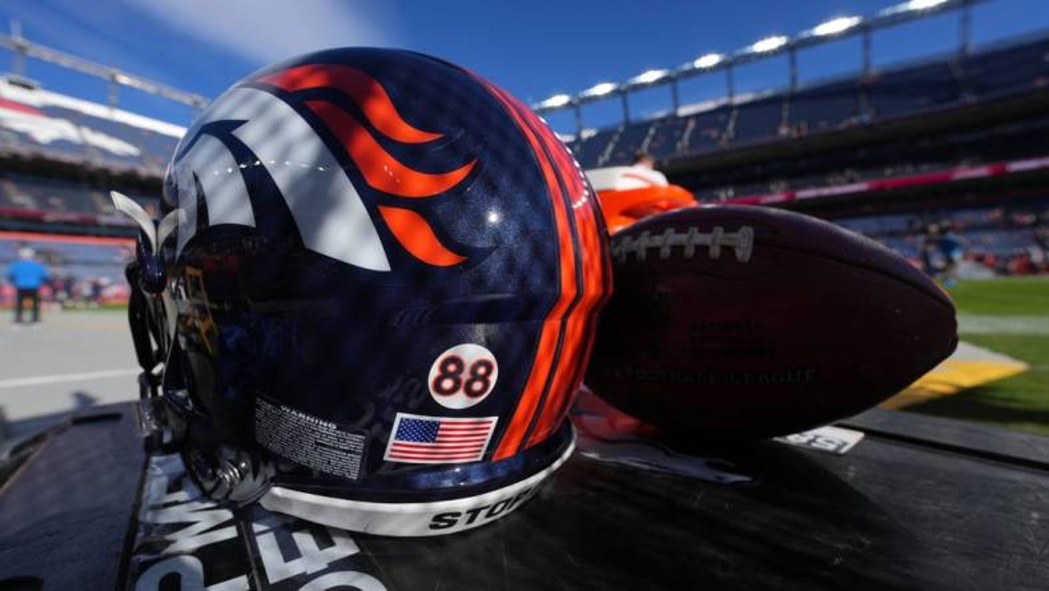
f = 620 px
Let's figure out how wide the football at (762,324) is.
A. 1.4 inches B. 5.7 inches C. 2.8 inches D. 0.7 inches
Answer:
B.
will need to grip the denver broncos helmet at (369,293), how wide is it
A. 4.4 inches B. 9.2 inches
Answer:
B.
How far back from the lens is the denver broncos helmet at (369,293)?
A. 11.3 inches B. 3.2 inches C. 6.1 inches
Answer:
A.
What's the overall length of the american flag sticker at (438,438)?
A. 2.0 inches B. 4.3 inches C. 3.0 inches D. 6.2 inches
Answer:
A.
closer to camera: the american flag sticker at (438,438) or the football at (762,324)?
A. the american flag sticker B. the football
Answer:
A.
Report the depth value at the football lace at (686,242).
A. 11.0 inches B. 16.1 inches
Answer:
B.
